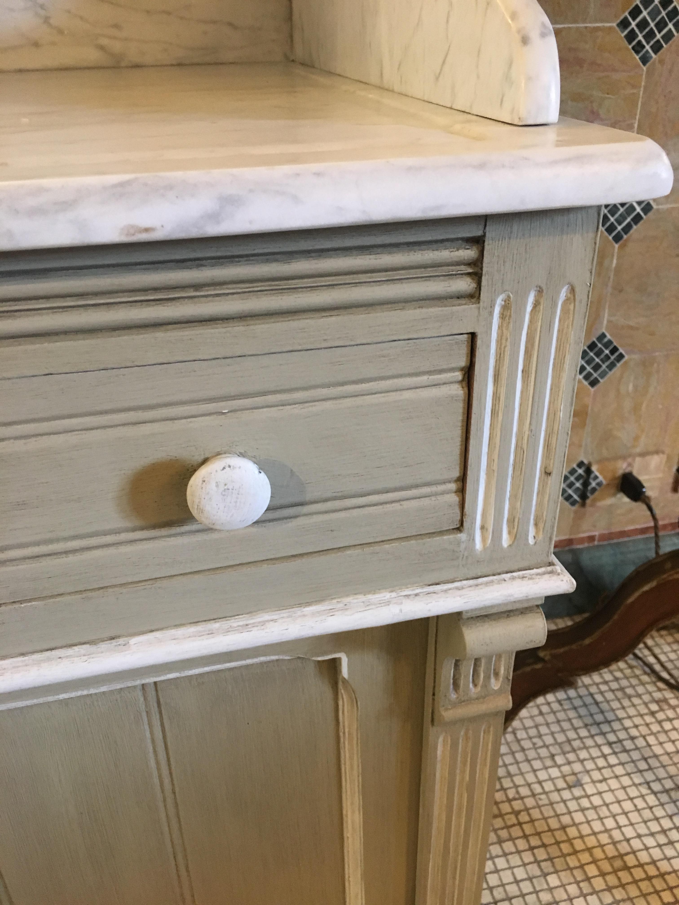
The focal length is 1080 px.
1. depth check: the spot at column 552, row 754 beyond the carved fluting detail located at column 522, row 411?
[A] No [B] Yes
B
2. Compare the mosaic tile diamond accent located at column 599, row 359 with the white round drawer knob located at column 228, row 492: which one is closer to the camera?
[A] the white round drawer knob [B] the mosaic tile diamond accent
A
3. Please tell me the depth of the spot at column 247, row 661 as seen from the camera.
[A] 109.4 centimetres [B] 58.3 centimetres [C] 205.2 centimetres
B
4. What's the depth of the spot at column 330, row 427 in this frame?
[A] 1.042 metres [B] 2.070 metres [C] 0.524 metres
C
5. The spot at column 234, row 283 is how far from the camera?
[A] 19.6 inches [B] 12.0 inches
A
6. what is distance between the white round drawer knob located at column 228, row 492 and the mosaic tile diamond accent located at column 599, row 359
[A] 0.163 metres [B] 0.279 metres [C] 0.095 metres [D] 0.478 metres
D
